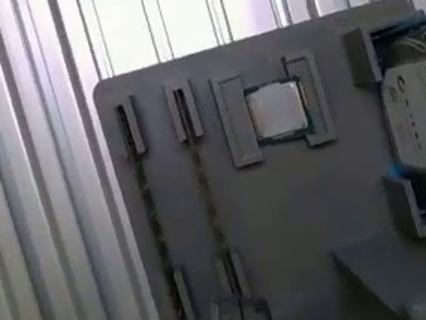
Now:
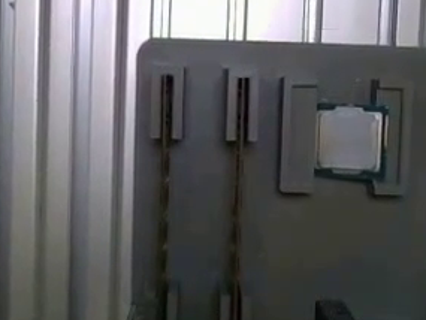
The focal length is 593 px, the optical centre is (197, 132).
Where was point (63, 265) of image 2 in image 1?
[89, 279]
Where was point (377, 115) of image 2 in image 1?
[291, 84]
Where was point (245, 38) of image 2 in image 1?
[173, 57]
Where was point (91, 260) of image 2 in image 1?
[110, 268]
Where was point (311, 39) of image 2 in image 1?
[226, 40]
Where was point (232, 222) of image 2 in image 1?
[208, 203]
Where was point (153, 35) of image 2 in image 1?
[101, 78]
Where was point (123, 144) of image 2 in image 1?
[105, 170]
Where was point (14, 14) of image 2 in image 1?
out of view
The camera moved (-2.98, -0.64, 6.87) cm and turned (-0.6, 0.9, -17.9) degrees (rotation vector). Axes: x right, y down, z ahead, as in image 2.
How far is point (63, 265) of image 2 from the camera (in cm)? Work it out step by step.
In image 1: (89, 279)
Lens distortion: small
Without the rotation = (89, 279) rotated by (0.6, -0.9, 17.9) degrees = (41, 231)
Disparity in y = 231 - 265 = -34 px
Pixels from centre = 231 - 132 = 99 px
Depth = (focal length * move down - pixels from centre * move ahead) / disparity = (593 * (-0.64) - 99 * 6.87) / (-34) = (-379.52 - 680.13) / (-34) = -1059.65 / (-34) = 31.2 cm
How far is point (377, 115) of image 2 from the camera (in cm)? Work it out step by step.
In image 1: (291, 84)
Lens distortion: small
Without the rotation = (291, 84) rotated by (0.6, -0.9, 17.9) degrees = (293, 108)
Disparity in x = 293 - 377 = -84 px
Pixels from centre = 293 - 197 = 96 px
Depth = (focal length * move right - pixels from centre * move ahead) / disparity = (593 * (-2.98) - 96 * 6.87) / (-84) = (-1767.14 - 659.52) / (-84) = -2426.66 / (-84) = 28.9 cm
